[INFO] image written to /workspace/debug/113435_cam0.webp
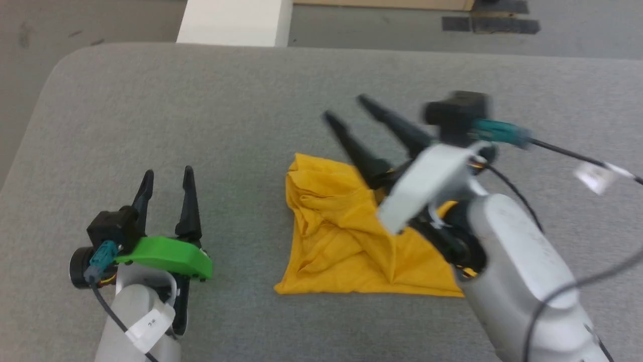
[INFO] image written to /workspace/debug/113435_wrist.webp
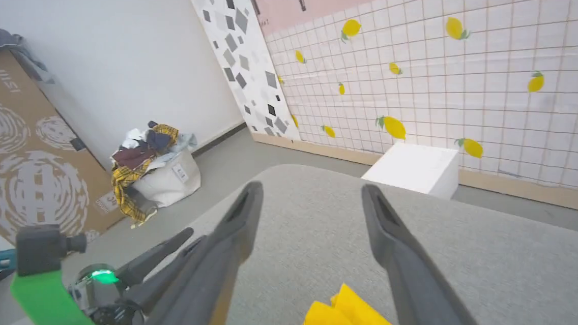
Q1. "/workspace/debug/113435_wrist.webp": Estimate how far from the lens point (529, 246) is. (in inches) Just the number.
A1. 9.6

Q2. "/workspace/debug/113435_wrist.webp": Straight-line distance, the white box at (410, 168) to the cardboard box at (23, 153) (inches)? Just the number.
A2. 66.8

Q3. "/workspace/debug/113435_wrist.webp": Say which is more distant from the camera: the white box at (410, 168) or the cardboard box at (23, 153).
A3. cardboard box

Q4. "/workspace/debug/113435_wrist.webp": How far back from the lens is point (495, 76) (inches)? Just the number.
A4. 23.3

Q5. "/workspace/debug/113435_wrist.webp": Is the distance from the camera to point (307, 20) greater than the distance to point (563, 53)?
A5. yes

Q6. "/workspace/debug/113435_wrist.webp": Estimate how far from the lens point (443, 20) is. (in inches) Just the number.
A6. 24.2

